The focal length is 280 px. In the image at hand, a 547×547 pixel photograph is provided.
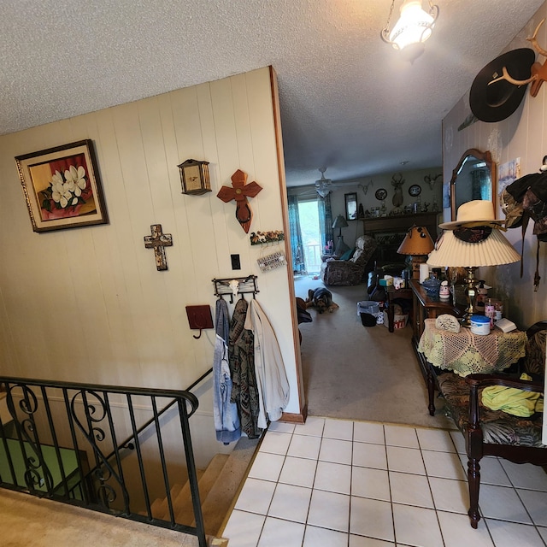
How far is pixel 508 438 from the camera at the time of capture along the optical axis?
1.20 meters

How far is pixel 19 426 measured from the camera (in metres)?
1.48

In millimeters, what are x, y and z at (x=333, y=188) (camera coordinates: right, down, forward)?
(1571, -2217, 7215)

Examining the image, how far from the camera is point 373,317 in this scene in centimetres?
377

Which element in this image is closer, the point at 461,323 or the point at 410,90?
the point at 461,323

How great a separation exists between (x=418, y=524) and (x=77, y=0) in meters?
2.77

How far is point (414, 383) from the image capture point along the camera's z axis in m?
2.41

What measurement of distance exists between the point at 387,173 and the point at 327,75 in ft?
17.3

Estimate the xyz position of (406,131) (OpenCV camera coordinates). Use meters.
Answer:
(1.60, -1.72, 3.34)

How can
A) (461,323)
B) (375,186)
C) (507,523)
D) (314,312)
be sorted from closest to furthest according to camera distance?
(507,523)
(461,323)
(314,312)
(375,186)

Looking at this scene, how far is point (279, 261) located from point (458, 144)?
219 centimetres

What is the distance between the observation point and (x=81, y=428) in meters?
1.28

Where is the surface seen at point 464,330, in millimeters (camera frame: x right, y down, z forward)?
(1153, 343, 1670)

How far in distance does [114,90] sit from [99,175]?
24.5 inches

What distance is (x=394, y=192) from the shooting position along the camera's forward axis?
22.0ft

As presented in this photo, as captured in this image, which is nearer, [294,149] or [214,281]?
[214,281]

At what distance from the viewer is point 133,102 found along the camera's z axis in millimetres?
1977

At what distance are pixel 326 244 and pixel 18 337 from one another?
6.25m

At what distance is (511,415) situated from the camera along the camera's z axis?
1.27 meters

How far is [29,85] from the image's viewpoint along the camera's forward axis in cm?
171

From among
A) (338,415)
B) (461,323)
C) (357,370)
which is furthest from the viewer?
(357,370)

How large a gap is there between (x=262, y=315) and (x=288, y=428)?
2.83ft

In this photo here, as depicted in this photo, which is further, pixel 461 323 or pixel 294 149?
pixel 294 149
